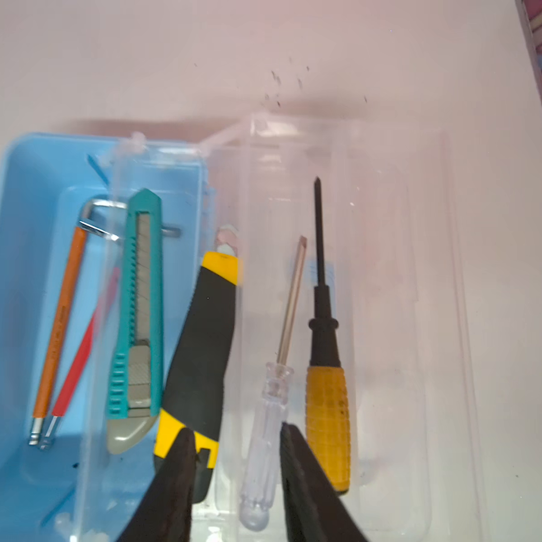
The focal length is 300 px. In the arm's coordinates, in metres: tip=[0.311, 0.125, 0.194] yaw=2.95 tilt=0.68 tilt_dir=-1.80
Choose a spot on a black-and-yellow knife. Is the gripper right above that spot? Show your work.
Black-and-yellow knife: pixel (191, 407)
Spot straight below the gripper: (225, 391)
Error right in the picture ~ -0.021 m
Error up in the picture ~ -0.008 m
Picture right, in the arm's axes = (cos(yaw), sin(yaw)) = (cos(2.95), sin(2.95)) = (-0.982, 0.190)
Picture up, in the arm's axes = (-sin(yaw), cos(yaw)) = (-0.190, -0.982)
Move = error right * picture right + error up * picture up = -0.021 * (-0.982, 0.190) + (-0.008) * (-0.190, -0.982) = (0.022, 0.004) m
Target = tip + move = (0.311, 0.125) + (0.022, 0.004) = (0.333, 0.129) m
Length of the move = sqrt(0.022**2 + 0.004**2) = 0.022 m
Lined up (within 0.02 m)? 0.022 >= 0.02, so no
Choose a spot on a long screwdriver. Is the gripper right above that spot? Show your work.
Long screwdriver: pixel (327, 401)
Spot straight below the gripper: (225, 391)
Error right in the picture ~ 0.051 m
Error up in the picture ~ 0.000 m
Picture right, in the arm's axes = (cos(yaw), sin(yaw)) = (cos(2.95), sin(2.95)) = (-0.982, 0.190)
Picture up, in the arm's axes = (-sin(yaw), cos(yaw)) = (-0.190, -0.982)
Move = error right * picture right + error up * picture up = 0.051 * (-0.982, 0.190) + 0.000 * (-0.190, -0.982) = (-0.050, 0.010) m
Target = tip + move = (0.311, 0.125) + (-0.050, 0.010) = (0.261, 0.135) m
Length of the move = sqrt((-0.050)**2 + 0.010**2) = 0.051 m
Lined up (within 0.02 m)? 0.051 >= 0.02, so no
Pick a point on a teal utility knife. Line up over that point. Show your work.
Teal utility knife: pixel (137, 362)
Spot straight below the gripper: (225, 391)
Error right in the picture ~ -0.055 m
Error up in the picture ~ 0.017 m
Picture right, in the arm's axes = (cos(yaw), sin(yaw)) = (cos(2.95), sin(2.95)) = (-0.982, 0.190)
Picture up, in the arm's axes = (-sin(yaw), cos(yaw)) = (-0.190, -0.982)
Move = error right * picture right + error up * picture up = -0.055 * (-0.982, 0.190) + 0.017 * (-0.190, -0.982) = (0.051, -0.027) m
Target = tip + move = (0.311, 0.125) + (0.051, -0.027) = (0.362, 0.098) m
Length of the move = sqrt(0.051**2 + (-0.027)**2) = 0.058 m
Already lined up (within 0.02 m)? 0.058 >= 0.02, so no
